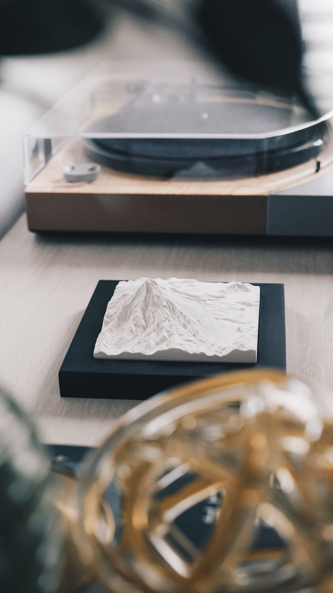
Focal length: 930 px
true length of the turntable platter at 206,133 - 0.287 m
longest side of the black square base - 0.197 m
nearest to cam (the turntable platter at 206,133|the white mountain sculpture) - The white mountain sculpture
